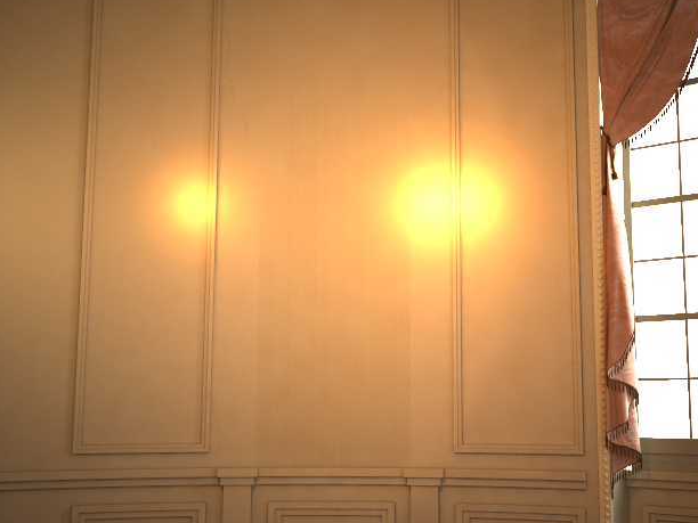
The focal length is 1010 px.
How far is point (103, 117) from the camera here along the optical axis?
5.67m

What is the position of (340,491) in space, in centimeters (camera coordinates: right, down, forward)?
(-4, 125, 551)

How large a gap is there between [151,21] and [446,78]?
171cm

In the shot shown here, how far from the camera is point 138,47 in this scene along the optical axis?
5777 mm

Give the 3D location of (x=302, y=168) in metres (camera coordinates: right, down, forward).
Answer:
(-0.26, -0.53, 5.77)

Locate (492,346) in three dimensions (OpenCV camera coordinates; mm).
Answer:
(772, 461, 5418)

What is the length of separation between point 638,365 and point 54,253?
3167 mm

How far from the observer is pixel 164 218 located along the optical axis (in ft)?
18.6

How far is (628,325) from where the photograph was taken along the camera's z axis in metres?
4.97

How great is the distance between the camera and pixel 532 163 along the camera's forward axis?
17.9ft

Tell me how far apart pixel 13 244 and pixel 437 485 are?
101 inches

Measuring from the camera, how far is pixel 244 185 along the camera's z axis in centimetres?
576

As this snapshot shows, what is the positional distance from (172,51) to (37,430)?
2.21m

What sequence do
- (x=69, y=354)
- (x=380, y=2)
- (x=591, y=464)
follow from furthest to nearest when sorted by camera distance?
1. (x=380, y=2)
2. (x=69, y=354)
3. (x=591, y=464)

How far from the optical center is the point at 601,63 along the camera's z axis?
5342mm

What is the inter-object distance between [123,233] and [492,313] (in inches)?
81.1

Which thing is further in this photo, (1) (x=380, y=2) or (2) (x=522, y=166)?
(1) (x=380, y=2)

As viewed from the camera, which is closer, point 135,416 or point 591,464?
point 591,464

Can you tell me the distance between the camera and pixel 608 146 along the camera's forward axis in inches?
207

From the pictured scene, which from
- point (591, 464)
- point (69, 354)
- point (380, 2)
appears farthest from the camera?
point (380, 2)

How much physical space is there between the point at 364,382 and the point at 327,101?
5.29 feet

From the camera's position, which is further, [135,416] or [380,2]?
[380,2]

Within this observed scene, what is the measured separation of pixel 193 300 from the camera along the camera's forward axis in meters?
5.64
